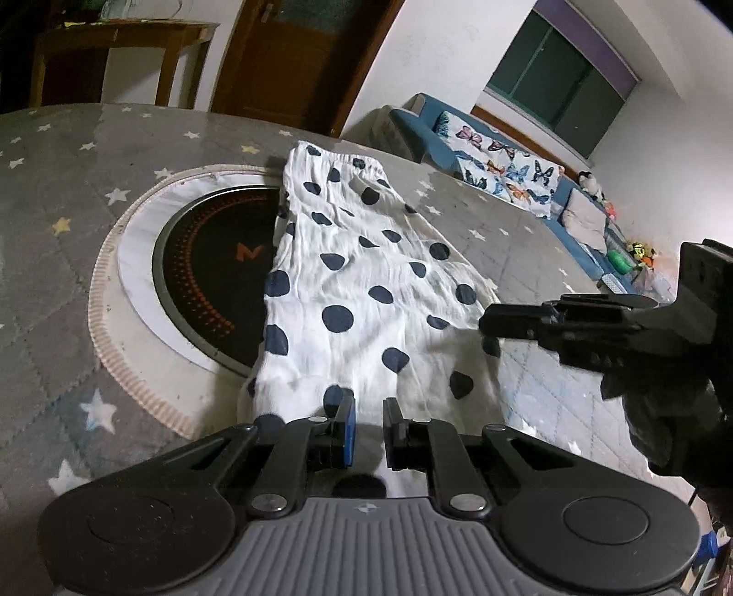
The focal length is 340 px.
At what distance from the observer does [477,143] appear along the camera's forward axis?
1.928 meters

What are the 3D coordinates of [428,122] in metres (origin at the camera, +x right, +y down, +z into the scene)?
(0.378, -1.264, 1.869)

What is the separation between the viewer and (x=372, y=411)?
178 mm

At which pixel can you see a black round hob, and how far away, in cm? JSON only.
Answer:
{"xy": [216, 284], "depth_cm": 21.1}

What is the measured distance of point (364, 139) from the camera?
2.014 meters

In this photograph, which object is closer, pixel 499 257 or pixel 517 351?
pixel 517 351

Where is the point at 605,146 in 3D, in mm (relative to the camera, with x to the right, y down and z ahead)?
(2689, -1984, 2771)

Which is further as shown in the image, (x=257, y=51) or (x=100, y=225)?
(x=257, y=51)

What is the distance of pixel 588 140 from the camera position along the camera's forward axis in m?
2.837

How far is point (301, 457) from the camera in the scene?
7.7 centimetres

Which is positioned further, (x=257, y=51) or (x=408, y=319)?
(x=257, y=51)

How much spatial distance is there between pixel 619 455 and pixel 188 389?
38.1 centimetres

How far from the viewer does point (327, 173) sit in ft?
1.150

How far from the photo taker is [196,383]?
0.160 m

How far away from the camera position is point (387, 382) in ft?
0.649

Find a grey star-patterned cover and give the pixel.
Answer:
(68, 192)

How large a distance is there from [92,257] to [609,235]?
11.778ft

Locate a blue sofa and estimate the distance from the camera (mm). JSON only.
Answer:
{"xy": [504, 169], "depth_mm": 2061}

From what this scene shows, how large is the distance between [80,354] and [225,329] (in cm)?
9.2

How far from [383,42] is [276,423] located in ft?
7.317
